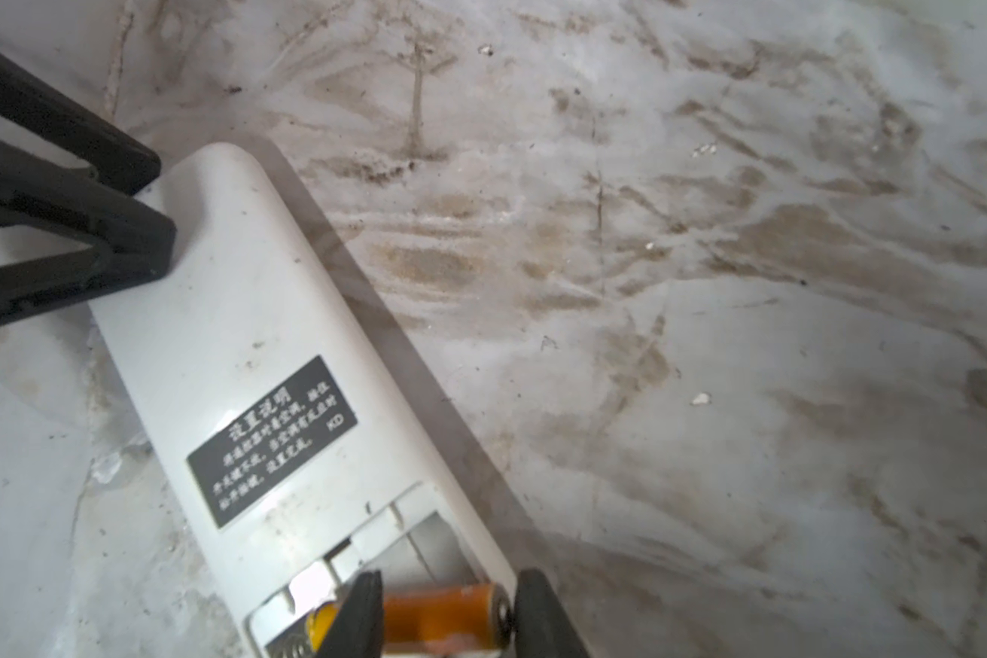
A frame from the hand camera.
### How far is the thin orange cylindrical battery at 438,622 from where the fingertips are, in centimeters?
The gap from the gripper tips to the thin orange cylindrical battery at 438,622 is around 0.4 centimeters.

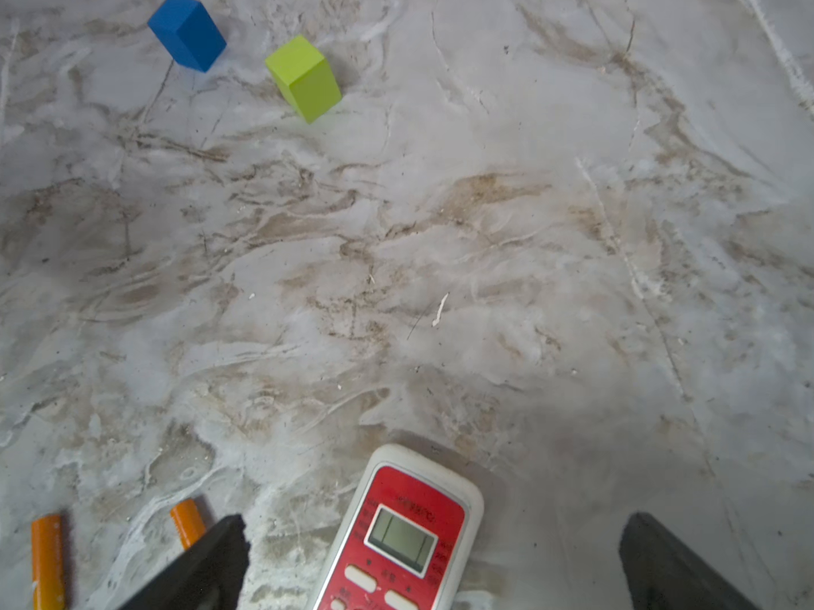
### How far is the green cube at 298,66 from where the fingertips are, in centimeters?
The gap from the gripper tips to the green cube at 298,66 is around 25.5 centimeters.

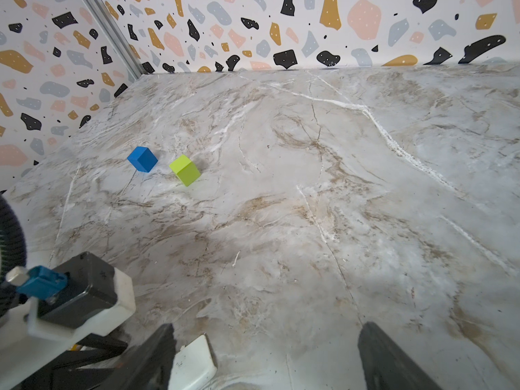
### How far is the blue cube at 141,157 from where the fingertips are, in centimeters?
The gap from the gripper tips to the blue cube at 141,157 is around 39.4 centimeters.

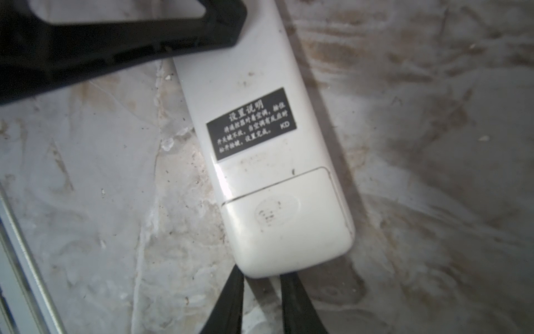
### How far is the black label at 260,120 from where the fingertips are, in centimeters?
The gap from the gripper tips to the black label at 260,120 is around 7.0 centimeters.

